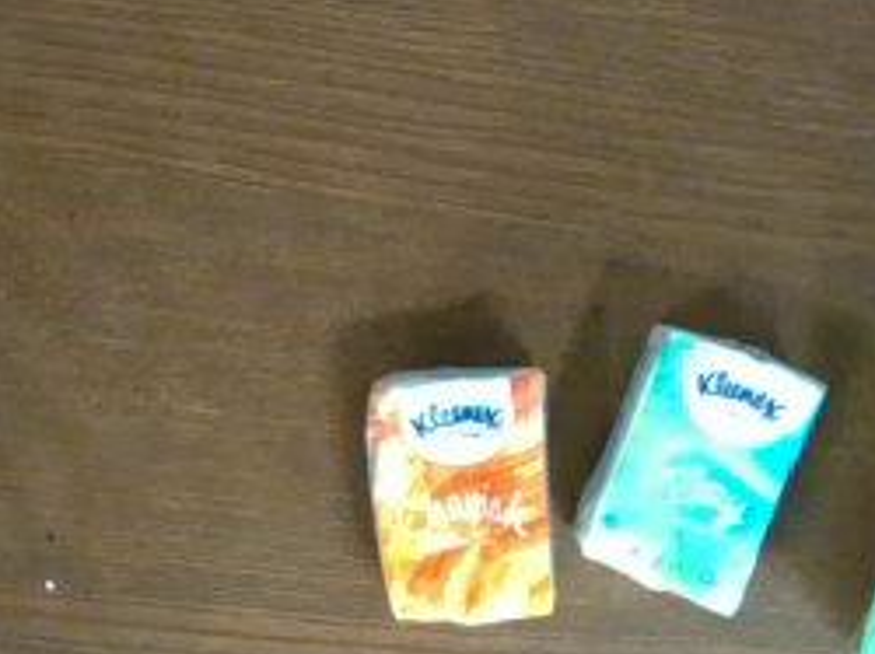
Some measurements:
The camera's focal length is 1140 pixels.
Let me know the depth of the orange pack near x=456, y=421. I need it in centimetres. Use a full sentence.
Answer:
The picture puts the orange pack near x=456, y=421 at a depth of 34.5 centimeters.
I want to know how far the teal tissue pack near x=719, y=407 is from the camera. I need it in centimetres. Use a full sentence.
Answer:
The teal tissue pack near x=719, y=407 appears at a camera distance of 33.8 centimeters.
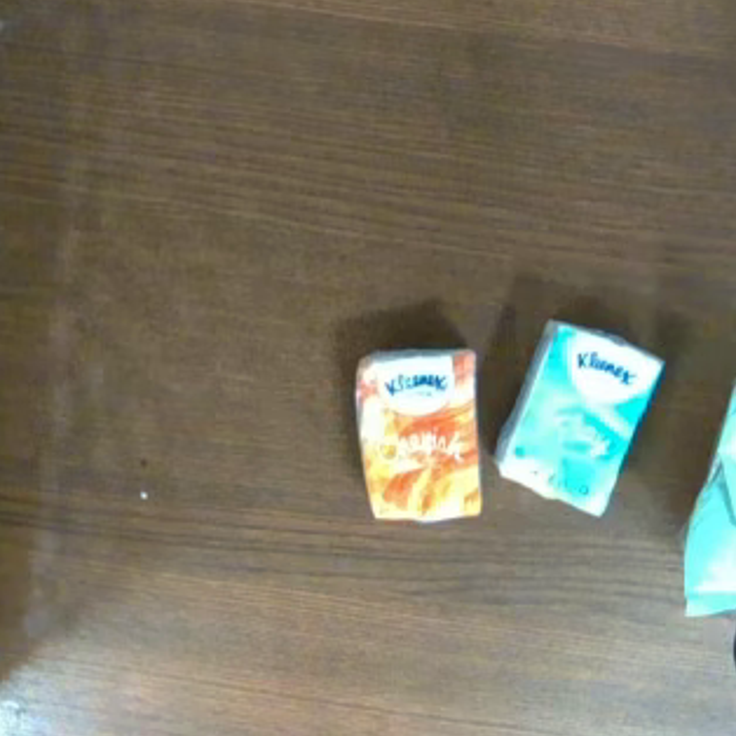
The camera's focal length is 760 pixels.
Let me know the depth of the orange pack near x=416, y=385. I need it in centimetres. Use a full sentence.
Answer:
The picture puts the orange pack near x=416, y=385 at a depth of 34.5 centimeters.
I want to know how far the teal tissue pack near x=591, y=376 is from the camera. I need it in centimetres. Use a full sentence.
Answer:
The teal tissue pack near x=591, y=376 appears at a camera distance of 33.8 centimeters.
